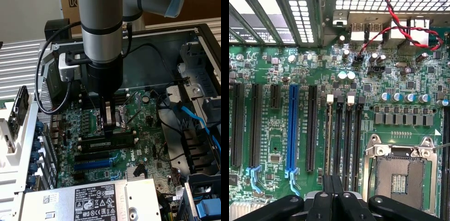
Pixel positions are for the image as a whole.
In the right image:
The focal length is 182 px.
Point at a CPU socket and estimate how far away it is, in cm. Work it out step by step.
Location: (400, 177)
Edges: (363, 172), (436, 175)
Apparent size = sqrt((436 - 363)^2 + (175 - 172)^2) = 73 px
Real size: about 7.7 cm
Distance = focal length * real size / apparent size = 182 * 7.7 / 73 = 19.2 cm
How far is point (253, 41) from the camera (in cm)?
19.7
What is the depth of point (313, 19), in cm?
13.8
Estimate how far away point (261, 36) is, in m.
0.20
